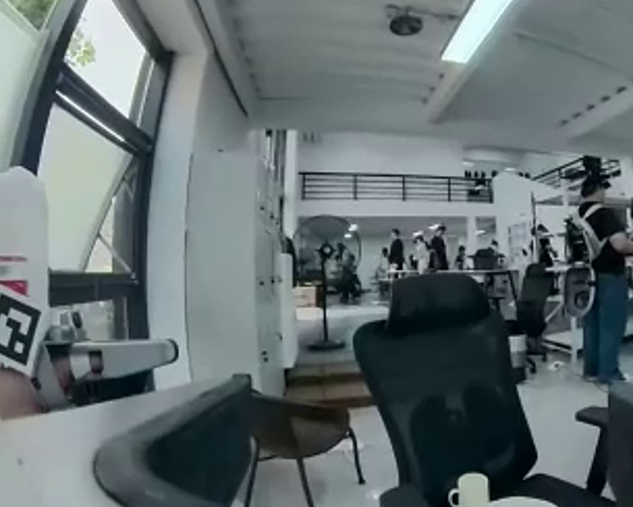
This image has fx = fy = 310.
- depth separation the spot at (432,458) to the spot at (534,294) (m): 1.90
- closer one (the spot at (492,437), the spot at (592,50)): spot at (492,437)
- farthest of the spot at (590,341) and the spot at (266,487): spot at (590,341)
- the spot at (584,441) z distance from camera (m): 1.25
